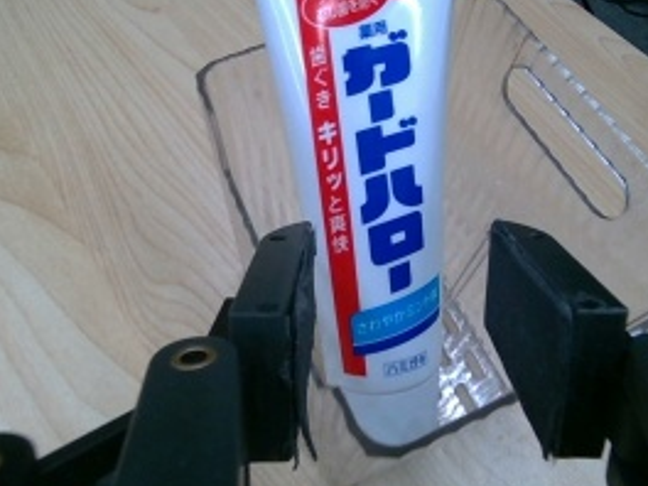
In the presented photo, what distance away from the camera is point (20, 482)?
0.056m

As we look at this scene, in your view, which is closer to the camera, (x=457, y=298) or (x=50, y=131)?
(x=457, y=298)

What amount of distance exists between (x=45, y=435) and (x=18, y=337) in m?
0.041

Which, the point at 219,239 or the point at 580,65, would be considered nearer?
the point at 219,239

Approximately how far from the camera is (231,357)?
0.069 m

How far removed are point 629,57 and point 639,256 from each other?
25.3 cm

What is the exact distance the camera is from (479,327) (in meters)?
0.219

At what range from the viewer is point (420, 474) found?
0.193 meters

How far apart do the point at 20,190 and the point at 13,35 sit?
107 mm

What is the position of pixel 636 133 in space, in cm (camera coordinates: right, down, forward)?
(17.8, -6.2, 28.9)

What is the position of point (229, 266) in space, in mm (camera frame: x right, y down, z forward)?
(-40, 10, 231)

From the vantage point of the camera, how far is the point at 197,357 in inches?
2.76

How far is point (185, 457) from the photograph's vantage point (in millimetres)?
54

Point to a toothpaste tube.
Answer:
(366, 163)

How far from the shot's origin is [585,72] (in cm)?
31.2

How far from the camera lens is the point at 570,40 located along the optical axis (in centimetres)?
32.6

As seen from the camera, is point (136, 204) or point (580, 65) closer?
point (136, 204)

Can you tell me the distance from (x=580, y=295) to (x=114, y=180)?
22.5 centimetres

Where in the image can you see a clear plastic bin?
(624, 236)
